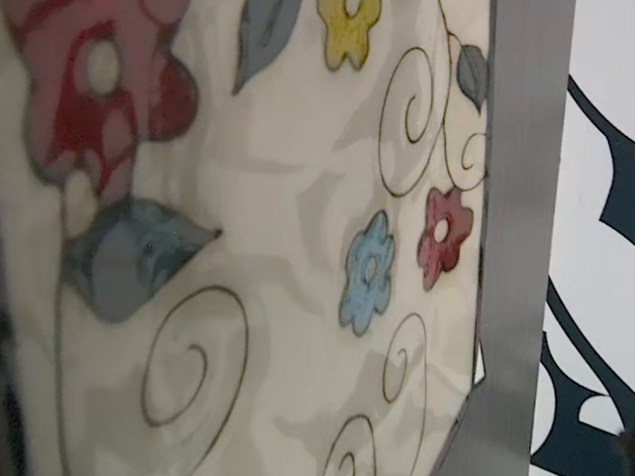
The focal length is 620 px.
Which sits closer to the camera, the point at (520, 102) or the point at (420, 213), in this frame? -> Should be the point at (420, 213).
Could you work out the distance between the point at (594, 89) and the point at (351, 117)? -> About 356 millimeters, straight-line.
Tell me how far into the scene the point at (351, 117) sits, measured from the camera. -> About 173 millimeters.
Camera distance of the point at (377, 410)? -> 223 millimeters.
